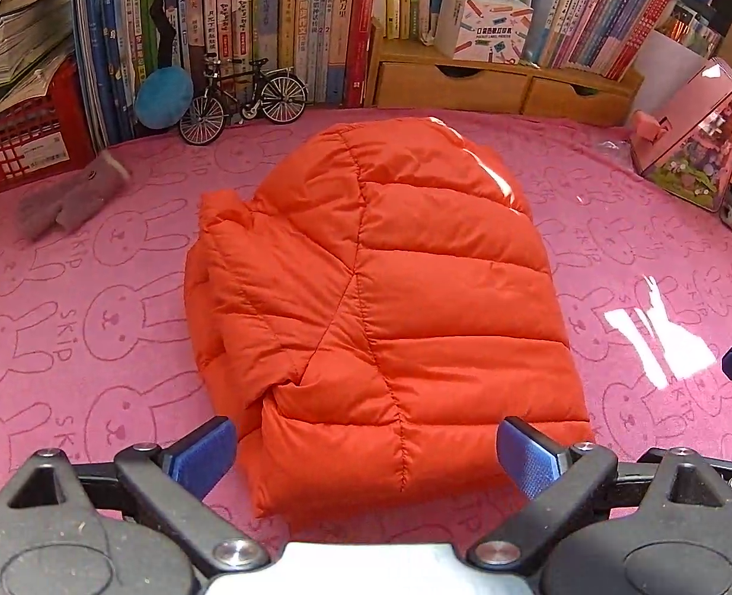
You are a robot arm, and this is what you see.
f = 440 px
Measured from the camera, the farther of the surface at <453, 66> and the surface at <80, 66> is the surface at <453, 66>.
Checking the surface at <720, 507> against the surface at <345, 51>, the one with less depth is the surface at <720, 507>.
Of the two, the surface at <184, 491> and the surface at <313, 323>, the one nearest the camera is the surface at <184, 491>.
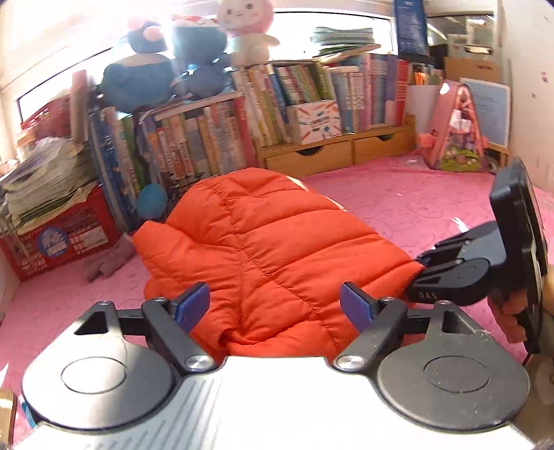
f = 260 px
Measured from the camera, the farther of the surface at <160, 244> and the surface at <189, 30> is the surface at <189, 30>.
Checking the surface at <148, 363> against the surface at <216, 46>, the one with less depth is the surface at <148, 363>.
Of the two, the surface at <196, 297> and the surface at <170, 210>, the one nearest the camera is the surface at <196, 297>.
